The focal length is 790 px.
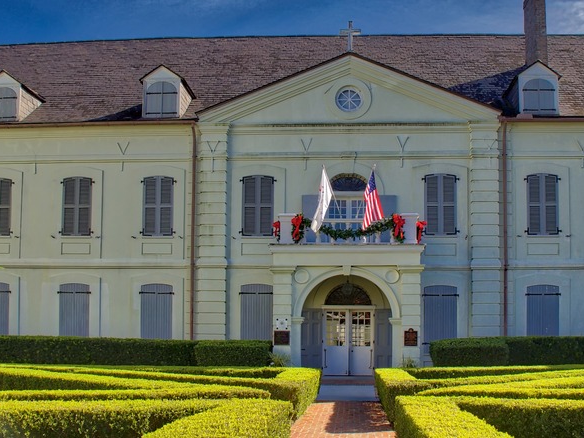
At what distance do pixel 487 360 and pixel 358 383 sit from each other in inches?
155

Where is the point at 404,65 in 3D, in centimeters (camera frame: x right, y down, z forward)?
(391, -534, 2736)

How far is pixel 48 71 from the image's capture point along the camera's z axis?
2851 cm

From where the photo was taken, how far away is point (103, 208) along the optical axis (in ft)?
81.7

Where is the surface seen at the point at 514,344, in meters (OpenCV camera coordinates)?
(6.16, 3.48, 21.66)

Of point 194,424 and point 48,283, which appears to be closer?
point 194,424

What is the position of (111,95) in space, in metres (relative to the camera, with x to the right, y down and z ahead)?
(-6.00, -4.11, 26.65)

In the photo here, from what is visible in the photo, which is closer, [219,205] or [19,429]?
[19,429]

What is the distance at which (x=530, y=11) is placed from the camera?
1016 inches

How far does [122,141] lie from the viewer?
25057 mm

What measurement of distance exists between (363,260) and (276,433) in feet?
36.0

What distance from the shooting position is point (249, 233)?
79.5 feet

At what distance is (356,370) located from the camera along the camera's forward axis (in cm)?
2431

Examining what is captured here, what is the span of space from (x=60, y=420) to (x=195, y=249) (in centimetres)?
1245

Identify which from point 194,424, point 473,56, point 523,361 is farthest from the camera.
point 473,56

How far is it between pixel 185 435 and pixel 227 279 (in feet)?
46.4

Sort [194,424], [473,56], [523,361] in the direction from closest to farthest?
[194,424], [523,361], [473,56]

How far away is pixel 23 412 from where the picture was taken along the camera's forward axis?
1204 cm

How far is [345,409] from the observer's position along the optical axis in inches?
696

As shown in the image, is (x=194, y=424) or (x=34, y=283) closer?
(x=194, y=424)

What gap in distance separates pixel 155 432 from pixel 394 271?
12895mm

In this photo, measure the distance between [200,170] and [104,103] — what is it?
4423mm

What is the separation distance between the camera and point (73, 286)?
24.8 metres
